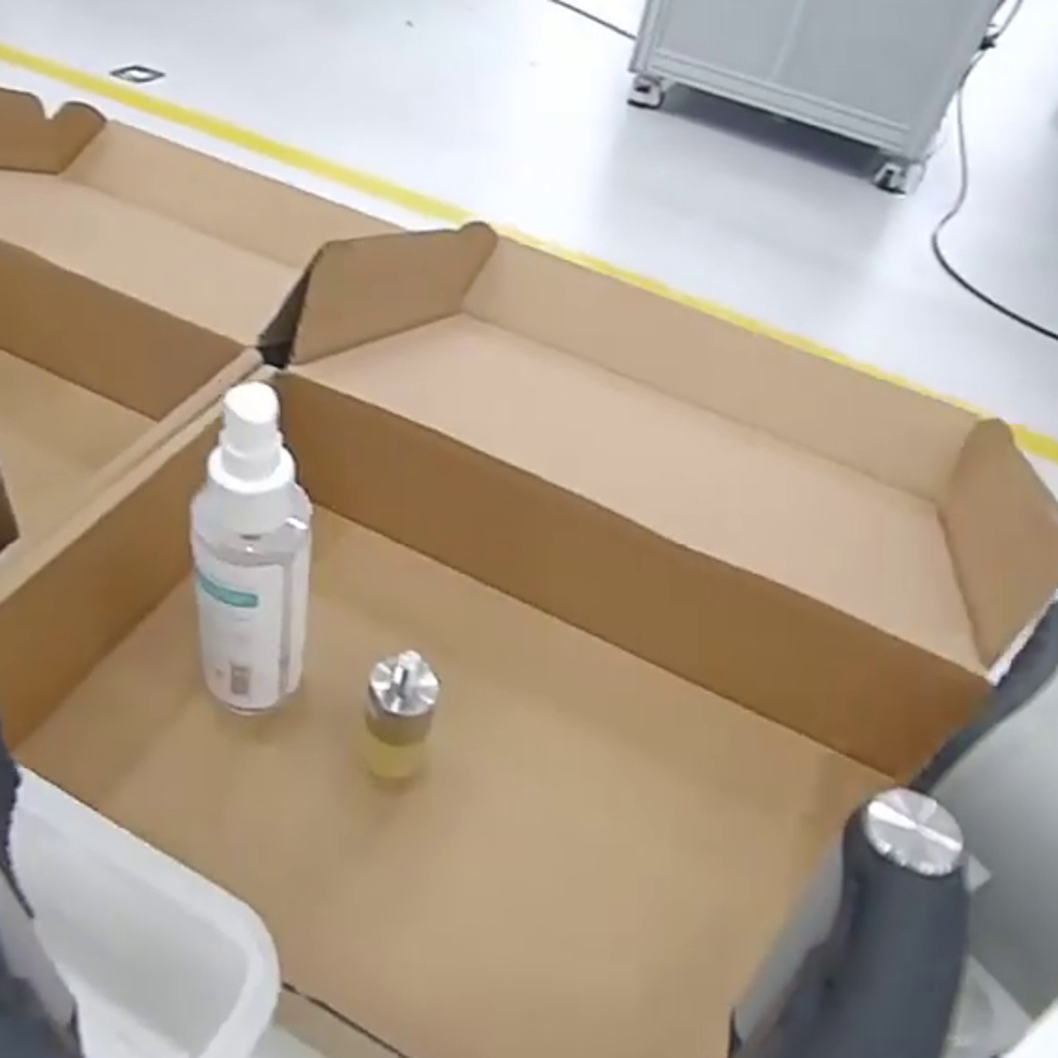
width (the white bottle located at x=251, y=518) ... 3.8 cm.
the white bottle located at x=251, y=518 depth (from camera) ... 27.9 cm.
